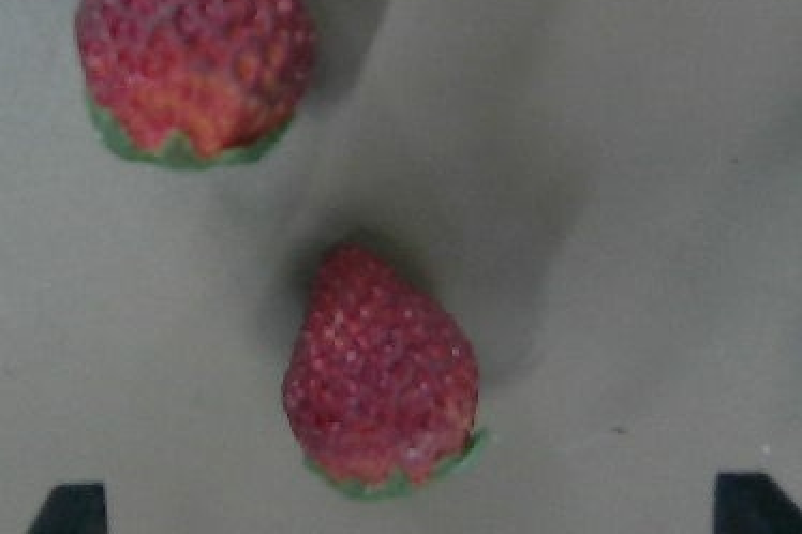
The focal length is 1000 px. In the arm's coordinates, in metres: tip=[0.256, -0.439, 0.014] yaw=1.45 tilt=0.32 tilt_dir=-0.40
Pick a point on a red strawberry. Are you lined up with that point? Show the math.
Red strawberry: pixel (194, 31)
Going straight down, the gripper lands at: (407, 416)
Error right in the picture ≈ -0.026 m
Error up in the picture ≈ 0.081 m
Picture right, in the arm's axes = (cos(yaw), sin(yaw)) = (cos(1.45), sin(1.45)) = (0.121, 0.993)
Picture up, in the arm's axes = (-sin(yaw), cos(yaw)) = (-0.993, 0.121)
Move = error right × picture right + error up × picture up = -0.026 × (0.121, 0.993) + 0.081 × (-0.993, 0.121) = (-0.084, -0.016) m
New position = tip + move = (0.256, -0.439) + (-0.084, -0.016) = (0.172, -0.455) m
Length of the move = √((-0.084)² + (-0.016)²) = 0.086 m
Lined up (within 0.02 m)? 0.086 ≥ 0.02, so no
